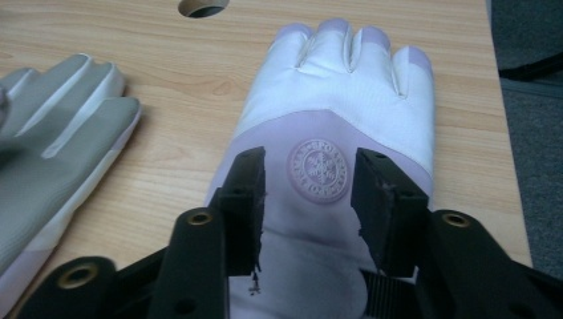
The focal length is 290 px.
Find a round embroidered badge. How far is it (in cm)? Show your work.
Pixel: (318, 166)
Edges: (288, 171), (347, 171)
Span in pixels = 347 - 288 = 59 px
True span ≈ 2.6 cm
Distance = focal length * true span / span in pixels = 290 * 2.6 / 59 = 12.8 cm
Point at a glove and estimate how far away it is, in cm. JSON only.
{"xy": [340, 97], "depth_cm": 14.8}
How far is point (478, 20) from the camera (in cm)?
23.5
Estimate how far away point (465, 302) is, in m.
0.049
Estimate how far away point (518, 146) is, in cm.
85.8
